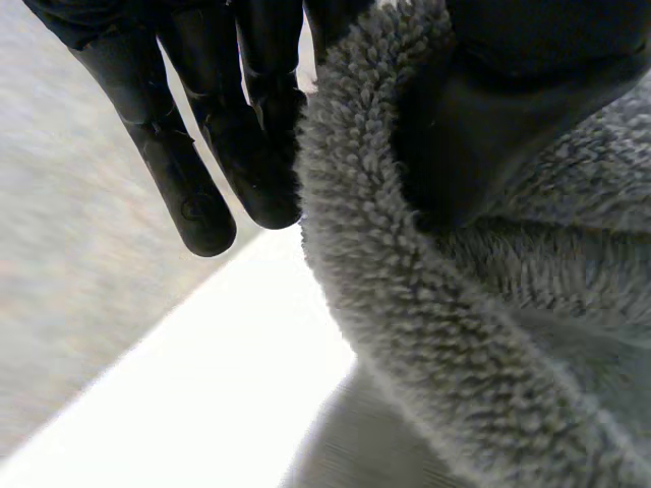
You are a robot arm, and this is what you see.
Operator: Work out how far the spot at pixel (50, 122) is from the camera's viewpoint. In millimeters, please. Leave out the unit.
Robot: 508
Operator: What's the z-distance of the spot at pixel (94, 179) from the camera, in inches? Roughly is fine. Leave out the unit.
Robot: 21
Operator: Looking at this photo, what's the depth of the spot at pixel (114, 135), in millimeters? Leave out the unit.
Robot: 553
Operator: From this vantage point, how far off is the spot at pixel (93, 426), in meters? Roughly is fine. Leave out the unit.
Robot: 0.45
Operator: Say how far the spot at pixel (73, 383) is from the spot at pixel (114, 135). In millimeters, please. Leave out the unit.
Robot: 345
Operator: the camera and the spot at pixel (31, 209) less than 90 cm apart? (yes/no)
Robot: yes
